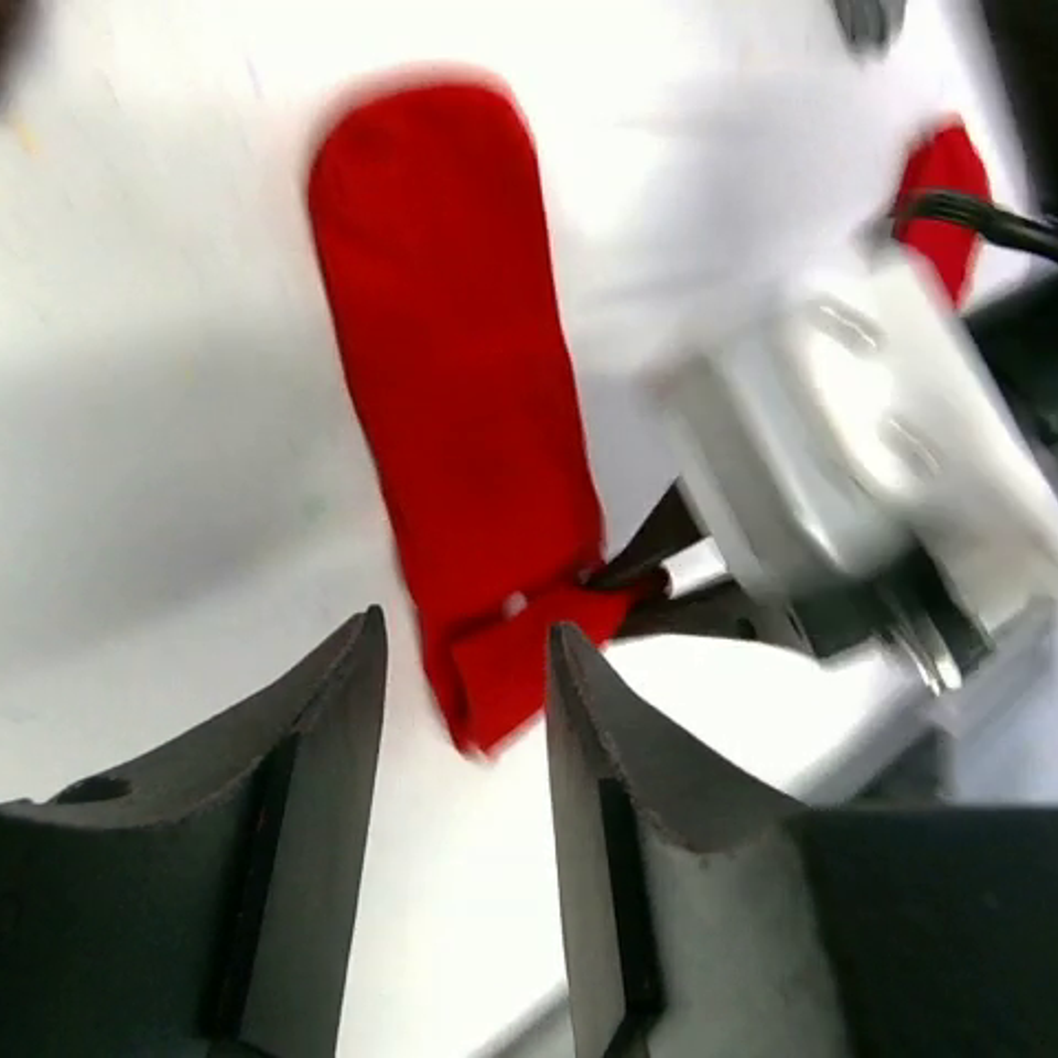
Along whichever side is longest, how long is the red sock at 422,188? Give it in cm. about 18.7 centimeters
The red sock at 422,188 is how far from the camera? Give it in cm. about 24.3 centimeters
